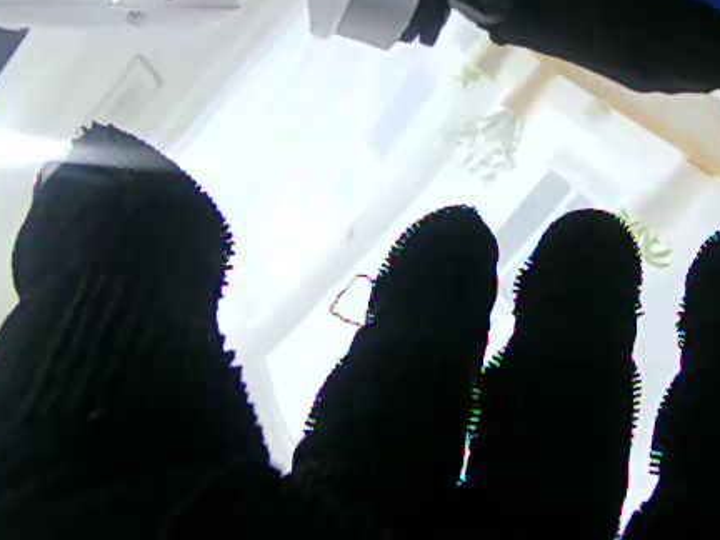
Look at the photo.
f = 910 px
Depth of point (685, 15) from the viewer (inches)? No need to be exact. The estimated depth of point (685, 15) from the camera is 12 inches.
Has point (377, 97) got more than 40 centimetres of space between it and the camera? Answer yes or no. Yes.
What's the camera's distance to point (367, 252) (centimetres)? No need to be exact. In camera coordinates, point (367, 252) has a depth of 81 centimetres.
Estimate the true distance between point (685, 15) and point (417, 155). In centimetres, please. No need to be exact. Between point (685, 15) and point (417, 155), the distance is 50 centimetres.
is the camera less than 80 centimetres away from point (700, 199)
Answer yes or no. Yes.
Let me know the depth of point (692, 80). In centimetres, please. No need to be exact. The estimated depth of point (692, 80) from the camera is 33 centimetres.
